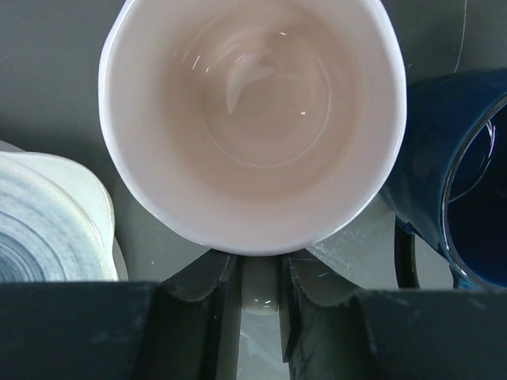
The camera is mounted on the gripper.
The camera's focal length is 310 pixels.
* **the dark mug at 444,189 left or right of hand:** Right
